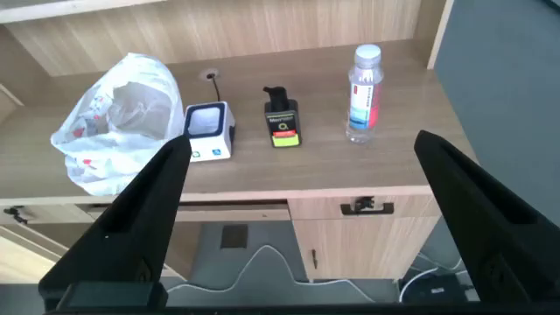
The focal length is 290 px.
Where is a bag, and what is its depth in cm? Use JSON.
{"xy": [125, 118], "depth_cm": 70.6}
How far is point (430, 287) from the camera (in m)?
1.070
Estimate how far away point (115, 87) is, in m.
0.672
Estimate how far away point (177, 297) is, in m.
1.114
